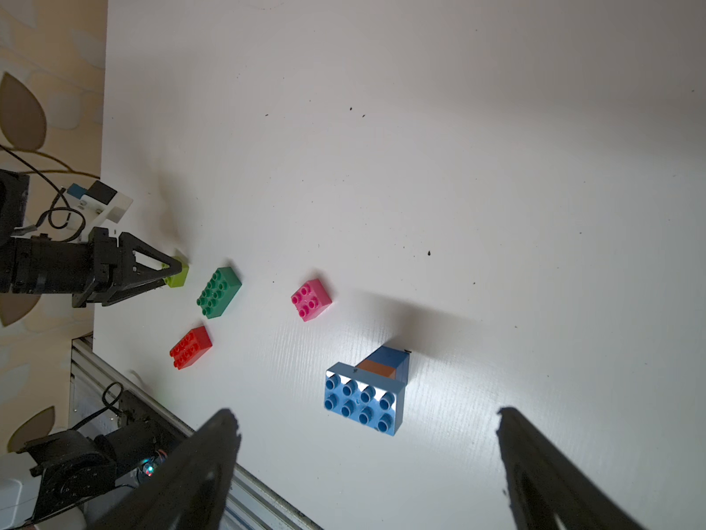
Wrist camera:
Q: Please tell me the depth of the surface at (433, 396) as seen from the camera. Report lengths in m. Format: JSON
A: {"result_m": 0.281}
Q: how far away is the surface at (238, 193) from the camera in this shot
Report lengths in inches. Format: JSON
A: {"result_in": 15.1}
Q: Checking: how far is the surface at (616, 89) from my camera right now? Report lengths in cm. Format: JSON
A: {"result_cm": 20.7}
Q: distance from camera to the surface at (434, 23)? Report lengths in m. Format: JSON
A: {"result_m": 0.263}
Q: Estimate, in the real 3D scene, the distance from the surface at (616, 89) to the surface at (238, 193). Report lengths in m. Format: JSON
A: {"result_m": 0.380}
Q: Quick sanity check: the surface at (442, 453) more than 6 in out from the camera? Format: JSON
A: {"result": true}
